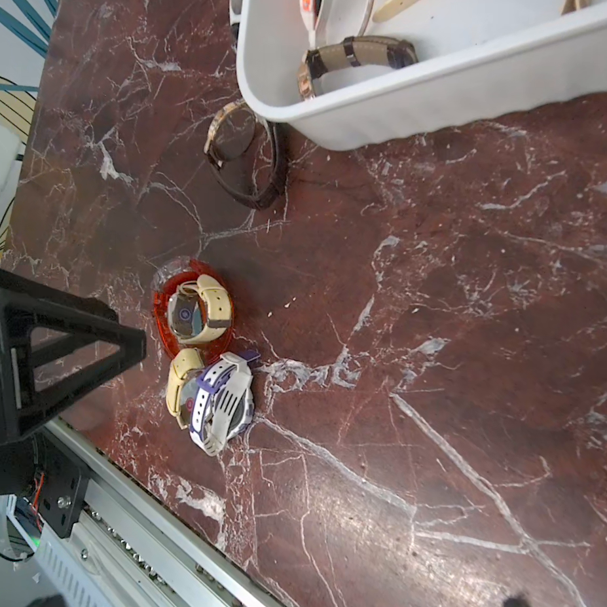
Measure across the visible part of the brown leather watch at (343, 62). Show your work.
Physical span ~ 6.2 cm
Edges: (298, 78), (408, 41)
Apparent span = sqrt((408 - 298)**2 + (78 - 41)**2) = 116 px
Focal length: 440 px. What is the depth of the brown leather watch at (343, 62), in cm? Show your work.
Depth = focal length * physical span / apparent span = 440 * 6.2 / 116 = 23.5 cm
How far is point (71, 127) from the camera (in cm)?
52.0
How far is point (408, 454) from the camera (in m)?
0.24
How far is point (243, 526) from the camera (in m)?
0.31
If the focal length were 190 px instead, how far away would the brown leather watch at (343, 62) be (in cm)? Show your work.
Depth = focal length * physical span / apparent span = 190 * 6.2 / 116 = 10.2 cm
